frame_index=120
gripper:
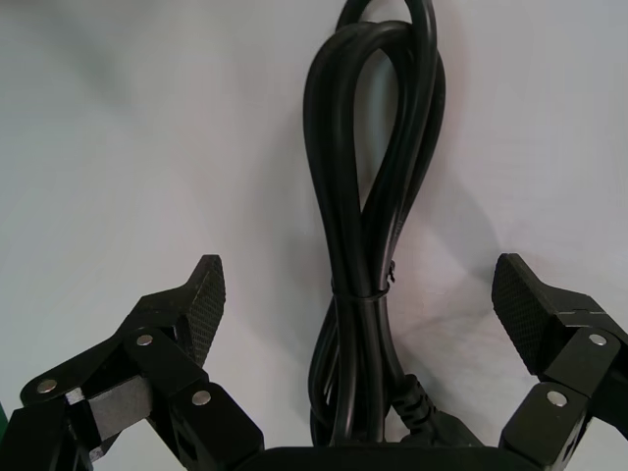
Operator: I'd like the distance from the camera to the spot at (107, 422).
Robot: 9.9 centimetres
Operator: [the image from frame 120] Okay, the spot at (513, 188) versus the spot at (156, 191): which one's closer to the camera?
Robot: the spot at (513, 188)
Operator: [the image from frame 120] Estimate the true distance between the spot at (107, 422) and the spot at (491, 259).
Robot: 12.7 centimetres
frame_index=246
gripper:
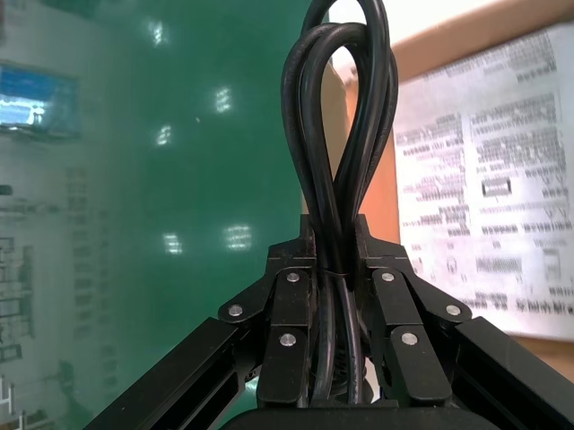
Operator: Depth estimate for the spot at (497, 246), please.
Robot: 27.6 centimetres
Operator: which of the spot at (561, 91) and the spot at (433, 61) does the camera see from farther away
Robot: the spot at (433, 61)
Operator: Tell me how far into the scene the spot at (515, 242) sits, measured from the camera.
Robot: 26.9 centimetres
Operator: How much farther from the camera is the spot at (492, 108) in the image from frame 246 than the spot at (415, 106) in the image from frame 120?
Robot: 15.9 centimetres
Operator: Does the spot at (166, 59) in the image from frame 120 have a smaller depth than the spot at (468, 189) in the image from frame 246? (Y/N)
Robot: Y
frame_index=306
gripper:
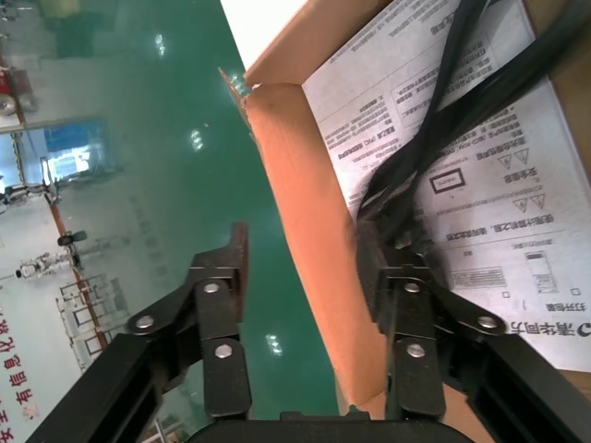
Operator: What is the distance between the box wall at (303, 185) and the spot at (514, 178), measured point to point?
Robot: 13.2 centimetres
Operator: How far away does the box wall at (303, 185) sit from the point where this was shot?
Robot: 28.3 centimetres
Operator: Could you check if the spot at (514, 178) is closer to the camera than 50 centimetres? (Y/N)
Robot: Y
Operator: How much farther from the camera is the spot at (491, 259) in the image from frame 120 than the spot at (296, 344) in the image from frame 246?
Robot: 5.9 centimetres
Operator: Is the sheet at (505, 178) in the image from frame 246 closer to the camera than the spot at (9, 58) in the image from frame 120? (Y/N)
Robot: N
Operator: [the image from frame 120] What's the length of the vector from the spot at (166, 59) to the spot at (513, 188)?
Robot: 14.3 centimetres
